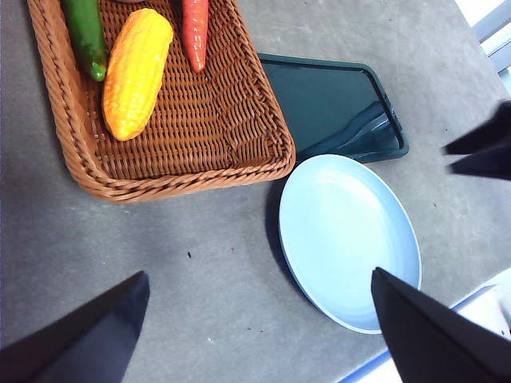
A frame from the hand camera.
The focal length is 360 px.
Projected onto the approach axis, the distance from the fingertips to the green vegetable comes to 24.0 centimetres.
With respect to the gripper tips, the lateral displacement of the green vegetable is 15.3 centimetres left.
